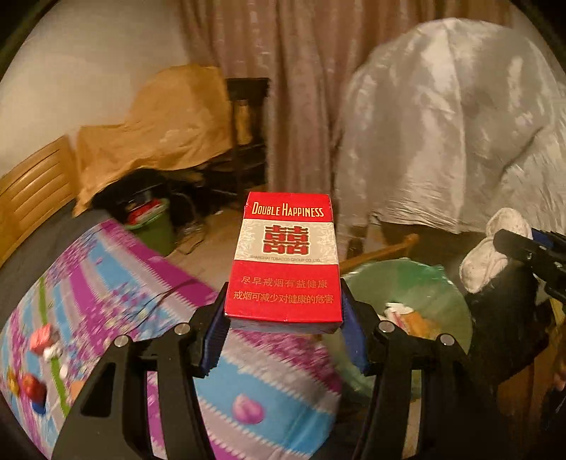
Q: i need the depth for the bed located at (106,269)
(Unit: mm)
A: roughly 448 millimeters
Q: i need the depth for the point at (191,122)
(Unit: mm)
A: roughly 1178 millimeters
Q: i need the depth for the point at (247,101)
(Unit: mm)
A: roughly 1034 millimeters
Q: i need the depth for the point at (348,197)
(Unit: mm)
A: roughly 940 millimeters
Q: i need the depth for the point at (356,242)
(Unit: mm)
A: roughly 1041 millimeters
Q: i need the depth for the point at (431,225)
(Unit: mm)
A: roughly 430 millimeters
